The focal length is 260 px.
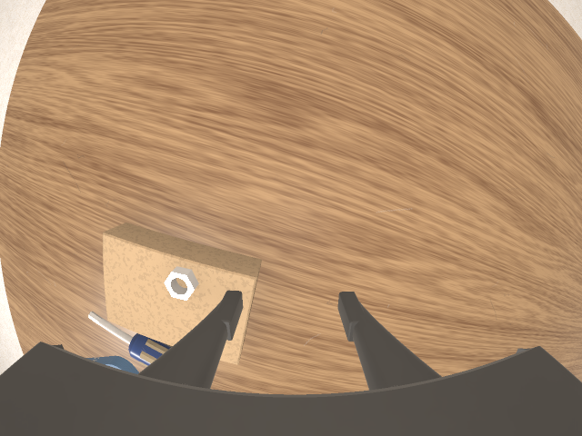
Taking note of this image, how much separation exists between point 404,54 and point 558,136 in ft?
0.490

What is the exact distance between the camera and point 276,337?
145mm

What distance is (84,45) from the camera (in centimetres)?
10.5

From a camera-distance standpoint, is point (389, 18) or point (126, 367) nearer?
point (389, 18)

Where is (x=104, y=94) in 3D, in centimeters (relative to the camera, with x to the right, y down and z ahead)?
(-11.0, -7.3, 11.4)

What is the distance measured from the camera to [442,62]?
112mm

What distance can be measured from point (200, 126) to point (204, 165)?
0.020 metres

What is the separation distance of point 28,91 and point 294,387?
0.981 ft

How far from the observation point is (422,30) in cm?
10.8

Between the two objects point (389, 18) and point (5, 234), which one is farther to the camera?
point (5, 234)

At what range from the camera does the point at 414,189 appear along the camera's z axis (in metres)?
0.127

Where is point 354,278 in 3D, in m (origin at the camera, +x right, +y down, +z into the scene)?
(0.035, 0.033, 0.137)

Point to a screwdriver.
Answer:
(137,343)

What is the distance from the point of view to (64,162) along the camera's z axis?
12.1cm

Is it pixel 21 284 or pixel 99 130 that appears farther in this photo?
pixel 21 284

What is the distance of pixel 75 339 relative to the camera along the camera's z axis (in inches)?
5.94

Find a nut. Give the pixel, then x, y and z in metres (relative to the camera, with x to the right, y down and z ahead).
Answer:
(176, 287), at (-0.052, 0.032, 0.109)

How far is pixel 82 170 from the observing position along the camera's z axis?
123 millimetres

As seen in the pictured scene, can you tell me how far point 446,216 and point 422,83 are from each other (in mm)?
76

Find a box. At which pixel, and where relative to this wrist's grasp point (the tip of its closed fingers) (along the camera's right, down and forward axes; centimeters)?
(146,292), offset (-7.2, 0.1, 0.3)
